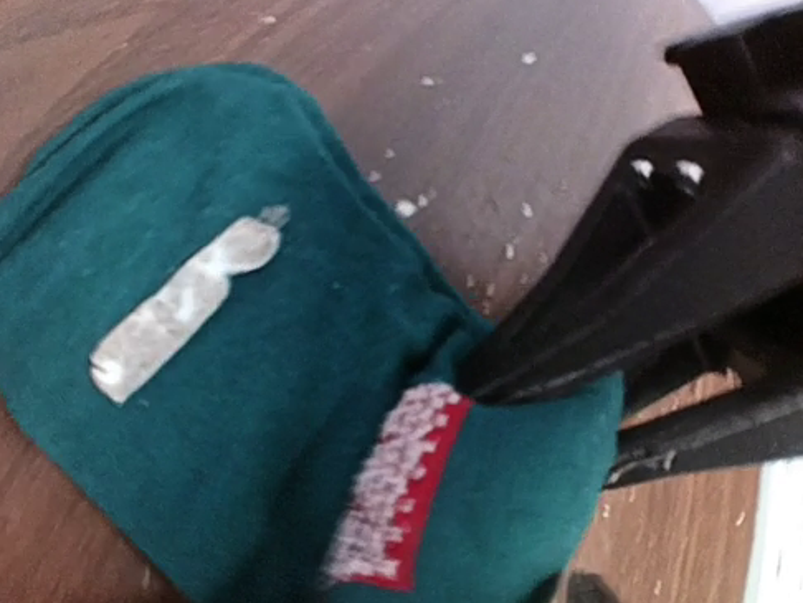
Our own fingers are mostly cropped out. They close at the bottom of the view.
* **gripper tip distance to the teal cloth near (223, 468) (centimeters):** 4.9
